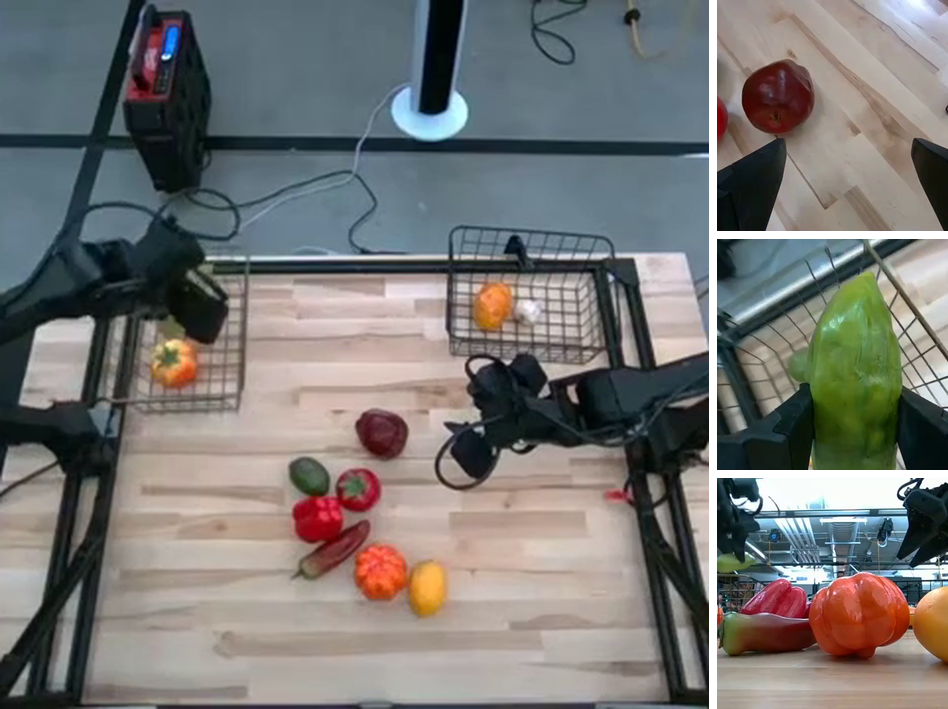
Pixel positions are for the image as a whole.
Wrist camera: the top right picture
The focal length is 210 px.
<question>In this wrist-cam shot, is the dark maroon apple-like toy at x=778, y=96 on the left or the right side of the fingers? Reply in plain English.</question>
<answer>Measured against the claw, the dark maroon apple-like toy at x=778, y=96 lies left.</answer>
<question>How much farther forward along the tool axis is the dark maroon apple-like toy at x=778, y=96 than the fingertips? A rough figure will do. Reply in plain English.</question>
<answer>Depth-wise, along the approach, the dark maroon apple-like toy at x=778, y=96 lies in front of the fingers by 97 millimeters.</answer>
